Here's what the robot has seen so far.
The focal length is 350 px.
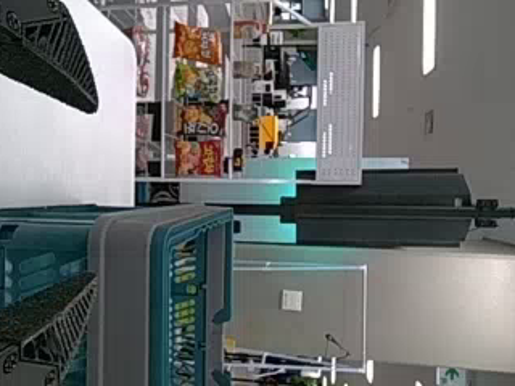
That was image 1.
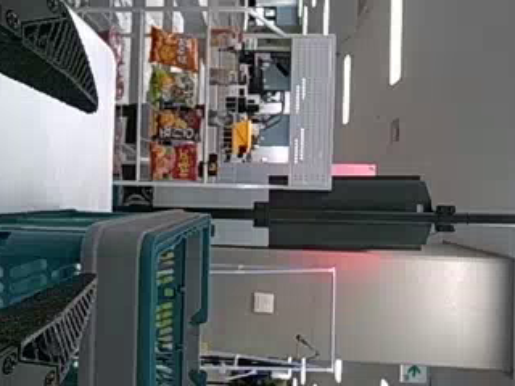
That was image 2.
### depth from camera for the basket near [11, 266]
0.28 meters

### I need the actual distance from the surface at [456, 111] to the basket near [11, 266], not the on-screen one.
3.36 meters

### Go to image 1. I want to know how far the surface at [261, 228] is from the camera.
2.28 meters

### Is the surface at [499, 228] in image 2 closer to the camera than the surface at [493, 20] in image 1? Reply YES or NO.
YES

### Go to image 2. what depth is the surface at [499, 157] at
2.45 meters

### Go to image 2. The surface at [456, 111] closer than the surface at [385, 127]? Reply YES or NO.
YES

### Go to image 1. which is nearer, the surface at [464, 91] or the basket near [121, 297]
the basket near [121, 297]

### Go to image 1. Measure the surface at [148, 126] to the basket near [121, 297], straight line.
1.67 meters

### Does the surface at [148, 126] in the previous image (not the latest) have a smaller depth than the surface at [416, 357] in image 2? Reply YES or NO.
YES

